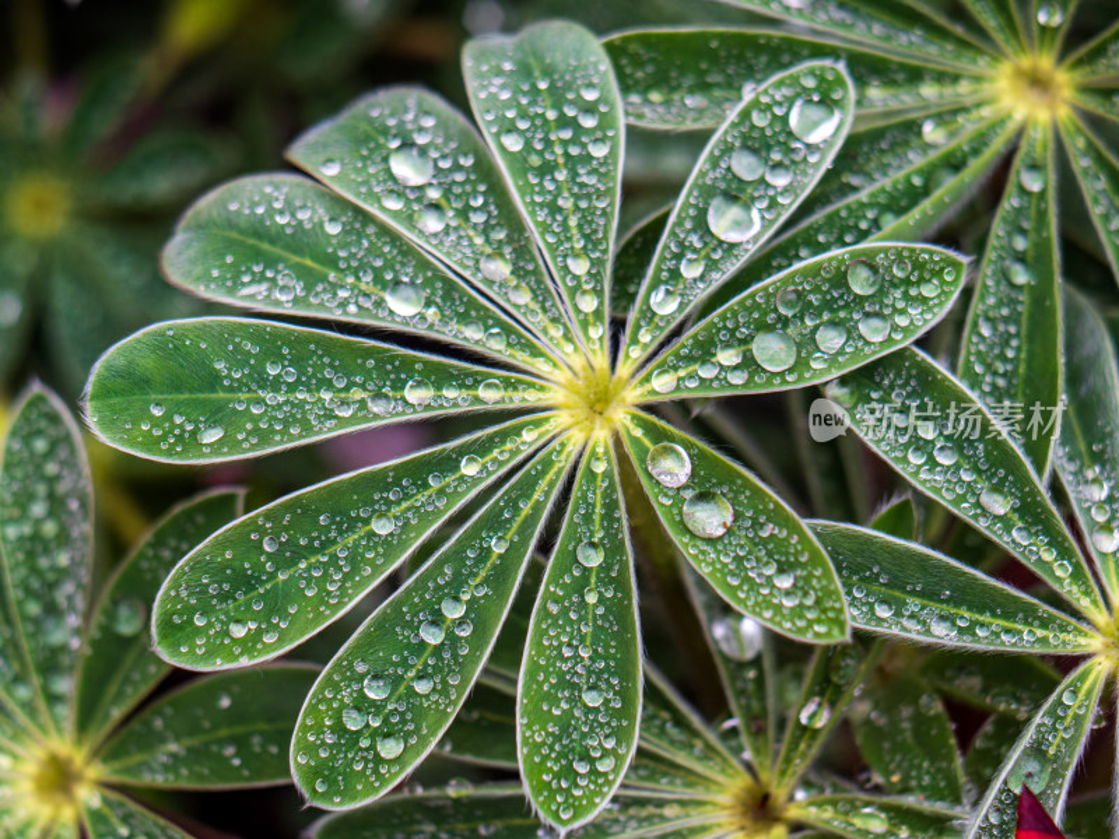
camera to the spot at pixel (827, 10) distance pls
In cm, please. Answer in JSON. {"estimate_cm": 17.6}
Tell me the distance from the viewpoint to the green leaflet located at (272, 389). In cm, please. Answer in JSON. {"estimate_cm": 14.8}
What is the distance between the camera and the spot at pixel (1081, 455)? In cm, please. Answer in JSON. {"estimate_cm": 15.8}
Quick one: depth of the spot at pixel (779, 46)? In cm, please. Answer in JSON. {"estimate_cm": 17.4}
